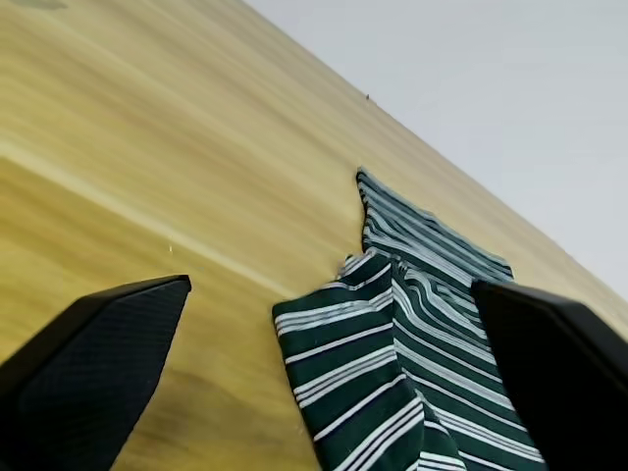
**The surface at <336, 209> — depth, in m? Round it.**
It's roughly 0.30 meters from the lens.

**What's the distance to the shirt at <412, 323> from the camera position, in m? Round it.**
Estimated at 0.23 meters.

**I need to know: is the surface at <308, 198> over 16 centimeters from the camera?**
Yes

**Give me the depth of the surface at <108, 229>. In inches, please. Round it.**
Its depth is about 6 inches.

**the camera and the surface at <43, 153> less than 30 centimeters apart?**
Yes

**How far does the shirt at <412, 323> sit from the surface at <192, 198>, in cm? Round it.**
About 18 centimeters apart.

